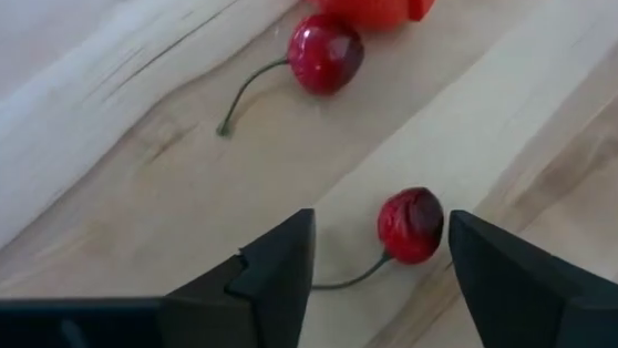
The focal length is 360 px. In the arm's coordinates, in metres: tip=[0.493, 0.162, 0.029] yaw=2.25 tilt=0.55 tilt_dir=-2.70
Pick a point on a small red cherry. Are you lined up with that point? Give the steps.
Small red cherry: at (410, 218)
Where the gripper would land: (383, 224)
Error right in the image ≈ 0.006 m
Error up in the image ≈ 0.001 m
Image right, in the arm's axes = (cos(yaw), sin(yaw)) = (cos(2.25), sin(2.25)) = (-0.628, 0.778)
Image up, in the arm's axes = (-sin(yaw), cos(yaw)) = (-0.778, -0.628)
Move = error right × image right + error up × image up = 0.006 × (-0.628, 0.778) + 0.001 × (-0.778, -0.628) = (-0.005, 0.004) m
Goal = tip + move = (0.493, 0.162) + (-0.005, 0.004) = (0.488, 0.166) m
Distance to move = √((-0.005)² + 0.004²) = 0.006 m
Lined up (within 0.02 m)? 0.006 < 0.02, so yes
